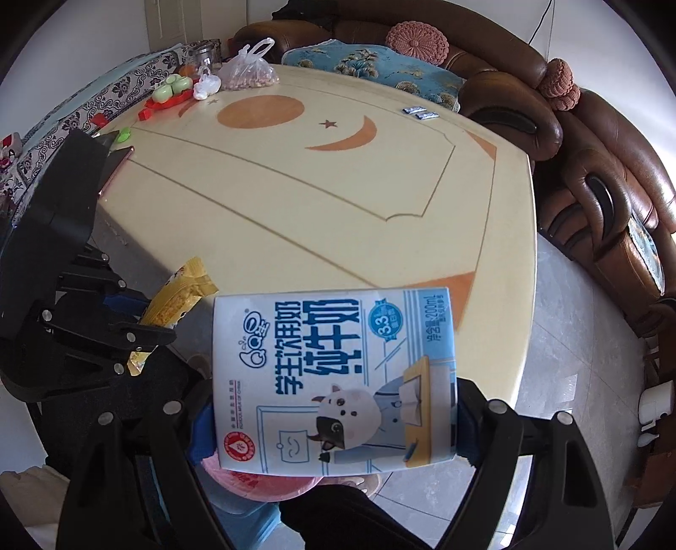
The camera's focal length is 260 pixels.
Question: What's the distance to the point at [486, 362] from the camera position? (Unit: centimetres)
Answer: Its depth is about 26.0 cm.

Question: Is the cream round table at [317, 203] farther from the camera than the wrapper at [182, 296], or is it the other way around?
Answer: My answer is the cream round table.

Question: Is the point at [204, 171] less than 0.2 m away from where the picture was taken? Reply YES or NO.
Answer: NO

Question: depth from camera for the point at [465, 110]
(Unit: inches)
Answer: Around 32.5 in.

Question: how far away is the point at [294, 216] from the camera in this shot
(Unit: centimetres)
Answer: It's about 33.1 cm away.

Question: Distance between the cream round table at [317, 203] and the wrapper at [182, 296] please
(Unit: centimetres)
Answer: I get 23.5 cm.

